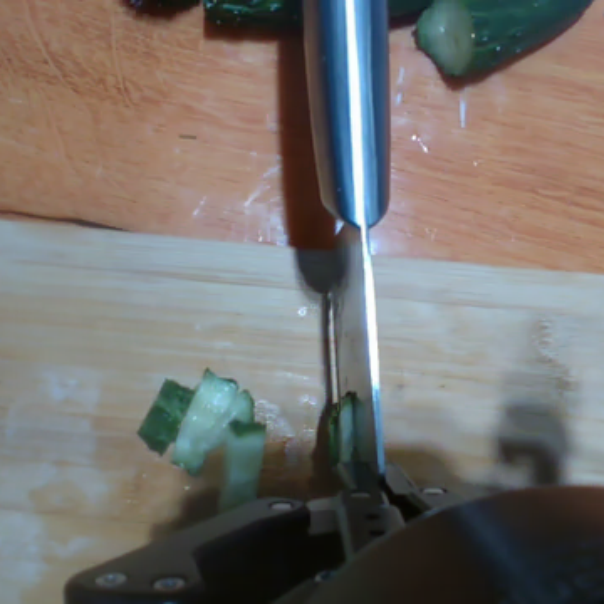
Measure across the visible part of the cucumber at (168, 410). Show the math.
Actual size ≈ 2.7 cm
Opposite edges: (149, 448), (182, 386)
Size in pixels = √((182 - 149)² + (448 - 386)²) = 70 px
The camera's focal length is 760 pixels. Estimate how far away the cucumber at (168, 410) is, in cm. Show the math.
Depth = focal length × actual size / size in pixels = 760 × 2.7 / 70 = 29.3 cm
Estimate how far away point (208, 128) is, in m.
0.32
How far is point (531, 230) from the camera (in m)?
0.31
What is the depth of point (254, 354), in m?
0.29
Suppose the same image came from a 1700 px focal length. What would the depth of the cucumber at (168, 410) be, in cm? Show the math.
Depth = focal length × actual size / size in pixels = 1700 × 2.7 / 70 = 65.6 cm
